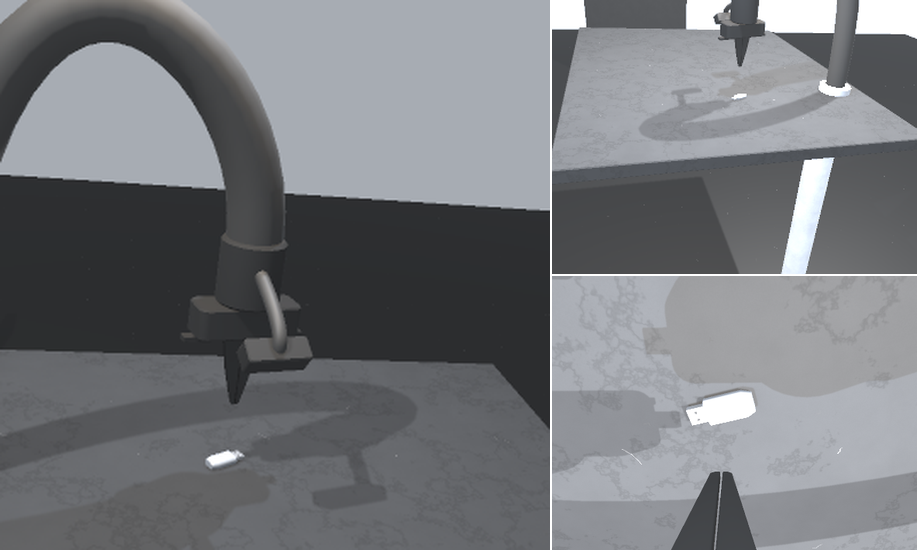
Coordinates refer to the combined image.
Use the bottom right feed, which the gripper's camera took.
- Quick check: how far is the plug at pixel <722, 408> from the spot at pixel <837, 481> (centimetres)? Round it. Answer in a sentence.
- The segment joining the plug at pixel <722, 408> and the spot at pixel <837, 481> has a length of 12 cm.
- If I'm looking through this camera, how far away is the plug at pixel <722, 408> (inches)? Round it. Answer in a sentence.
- In this image, the depth of the plug at pixel <722, 408> is roughly 8 in.
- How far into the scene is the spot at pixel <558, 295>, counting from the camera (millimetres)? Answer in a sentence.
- The spot at pixel <558, 295> appears at a camera distance of 167 mm.
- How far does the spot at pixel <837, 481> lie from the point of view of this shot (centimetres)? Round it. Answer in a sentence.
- In this image, the depth of the spot at pixel <837, 481> is roughly 24 cm.
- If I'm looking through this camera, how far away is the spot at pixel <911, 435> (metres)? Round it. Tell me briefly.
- The depth of the spot at pixel <911, 435> is 0.21 m.
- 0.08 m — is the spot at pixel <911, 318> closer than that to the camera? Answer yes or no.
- no
